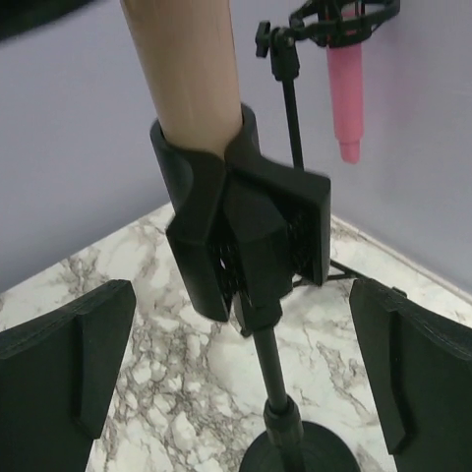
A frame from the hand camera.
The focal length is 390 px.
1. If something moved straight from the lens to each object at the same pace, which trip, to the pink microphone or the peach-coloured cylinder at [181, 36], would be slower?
the pink microphone
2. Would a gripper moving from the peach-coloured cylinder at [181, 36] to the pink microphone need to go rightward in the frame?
yes
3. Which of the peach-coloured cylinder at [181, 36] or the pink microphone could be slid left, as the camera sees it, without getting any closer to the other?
the peach-coloured cylinder
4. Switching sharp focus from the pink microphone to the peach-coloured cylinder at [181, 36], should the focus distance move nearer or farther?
nearer
